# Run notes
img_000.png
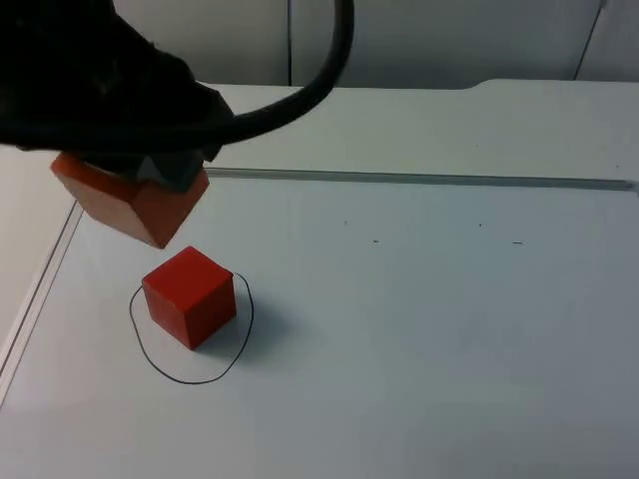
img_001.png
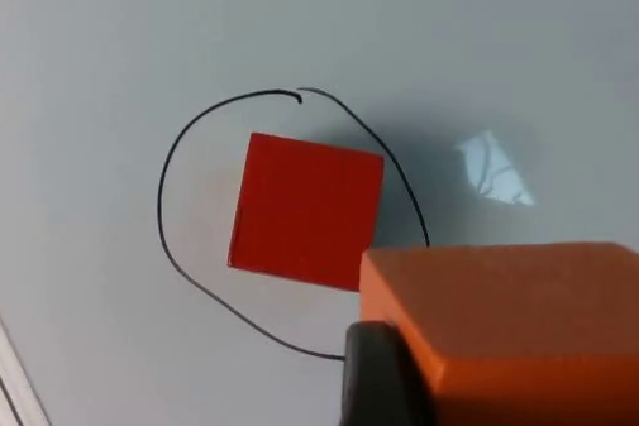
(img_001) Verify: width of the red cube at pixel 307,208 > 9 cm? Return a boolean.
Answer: False
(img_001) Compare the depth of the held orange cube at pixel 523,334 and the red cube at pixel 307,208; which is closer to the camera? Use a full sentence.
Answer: Between the held orange cube at pixel 523,334 and the red cube at pixel 307,208, the one closer to the camera is the held orange cube.
